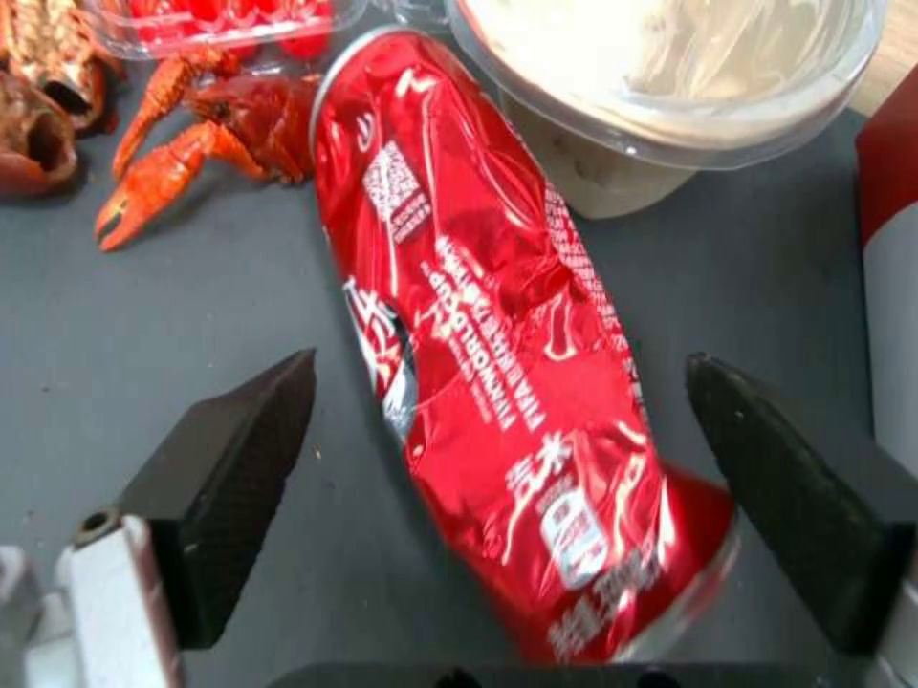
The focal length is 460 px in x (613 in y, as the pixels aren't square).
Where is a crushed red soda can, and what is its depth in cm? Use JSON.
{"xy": [495, 350], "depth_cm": 11.1}
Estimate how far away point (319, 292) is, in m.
0.169
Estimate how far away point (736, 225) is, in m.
0.208
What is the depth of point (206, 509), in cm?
7.3
